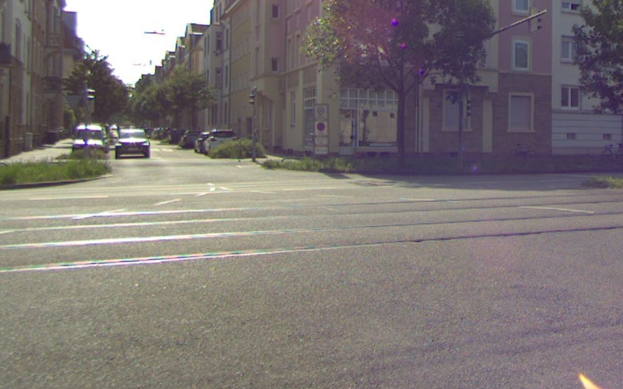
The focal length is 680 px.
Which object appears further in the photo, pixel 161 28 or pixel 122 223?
pixel 161 28

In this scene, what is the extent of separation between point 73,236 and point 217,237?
173cm

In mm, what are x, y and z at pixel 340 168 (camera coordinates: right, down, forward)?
(1261, -1032, 28756)

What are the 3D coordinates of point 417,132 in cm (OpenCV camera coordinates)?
(602, -335, 3860)

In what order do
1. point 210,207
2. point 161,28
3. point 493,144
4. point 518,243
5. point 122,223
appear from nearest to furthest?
point 518,243, point 122,223, point 210,207, point 493,144, point 161,28

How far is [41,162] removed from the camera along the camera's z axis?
26467 millimetres

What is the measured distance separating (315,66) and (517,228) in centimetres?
2973

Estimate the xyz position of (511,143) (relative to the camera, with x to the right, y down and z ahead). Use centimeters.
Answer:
(1226, -292, 4060)

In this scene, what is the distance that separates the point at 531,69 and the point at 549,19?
138 inches

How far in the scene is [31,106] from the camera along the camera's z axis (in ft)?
173

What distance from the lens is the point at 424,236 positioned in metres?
8.37

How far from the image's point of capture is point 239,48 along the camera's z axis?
61.7 m

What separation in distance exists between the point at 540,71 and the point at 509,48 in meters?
2.60

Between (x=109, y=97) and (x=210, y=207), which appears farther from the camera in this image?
(x=109, y=97)

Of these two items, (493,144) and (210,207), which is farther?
(493,144)

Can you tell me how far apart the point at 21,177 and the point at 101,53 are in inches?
1631

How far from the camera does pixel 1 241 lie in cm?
881

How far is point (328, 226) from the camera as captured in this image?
946 centimetres

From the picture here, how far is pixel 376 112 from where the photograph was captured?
147ft

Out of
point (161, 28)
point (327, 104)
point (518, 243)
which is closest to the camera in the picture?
point (518, 243)

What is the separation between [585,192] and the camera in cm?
1397

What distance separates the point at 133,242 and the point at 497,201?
22.0 feet

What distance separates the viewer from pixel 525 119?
40.9 metres
